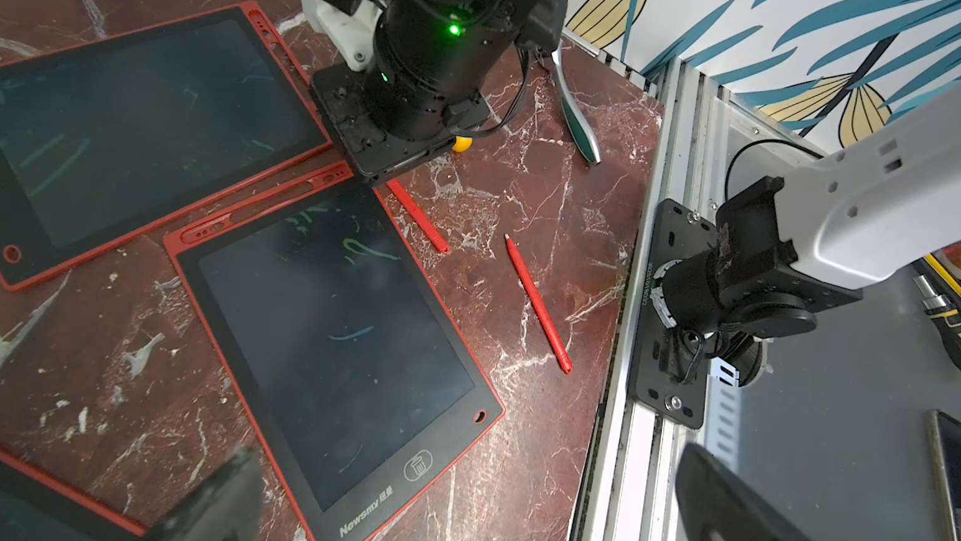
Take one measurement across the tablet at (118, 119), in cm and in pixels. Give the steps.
Physical size ≈ 14.3 cm
Opposite edges: (84, 45), (166, 221)
Apparent size = sqrt((166 - 84)^2 + (221 - 45)^2) = 194 px
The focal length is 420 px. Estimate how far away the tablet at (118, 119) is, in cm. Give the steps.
Depth = focal length * physical size / apparent size = 420 * 14.3 / 194 = 31.0 cm
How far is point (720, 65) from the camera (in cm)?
53.7
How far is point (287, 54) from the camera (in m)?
0.36
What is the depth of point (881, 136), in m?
0.23
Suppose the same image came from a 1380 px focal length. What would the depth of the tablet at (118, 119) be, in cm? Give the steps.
Depth = focal length * physical size / apparent size = 1380 * 14.3 / 194 = 101.7 cm
